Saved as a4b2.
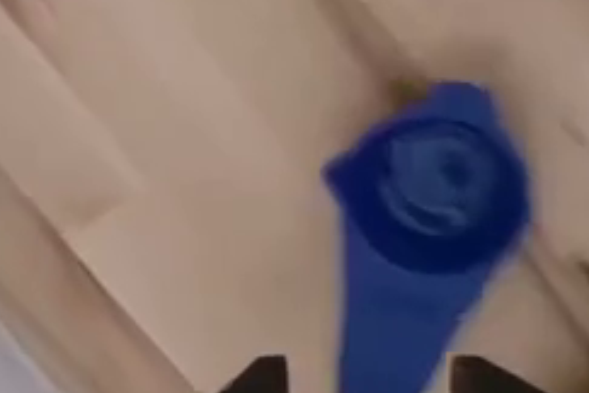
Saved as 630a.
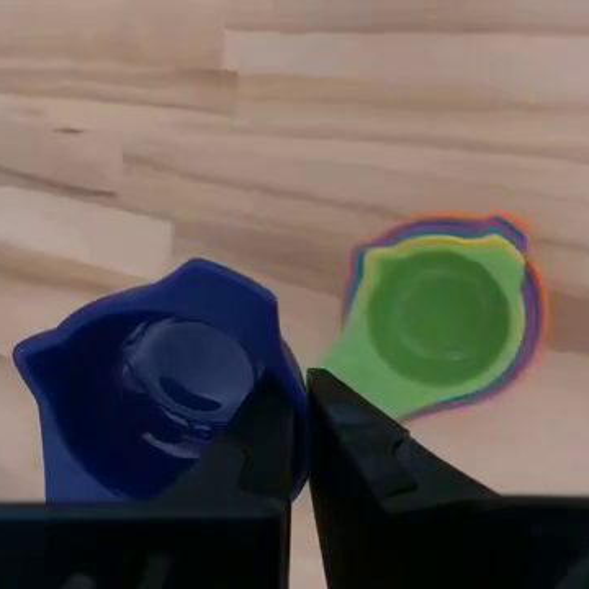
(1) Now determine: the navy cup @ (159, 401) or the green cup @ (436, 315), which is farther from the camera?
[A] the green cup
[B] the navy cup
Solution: A
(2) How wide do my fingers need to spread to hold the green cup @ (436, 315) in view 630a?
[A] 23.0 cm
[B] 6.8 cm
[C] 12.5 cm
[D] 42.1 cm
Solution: B
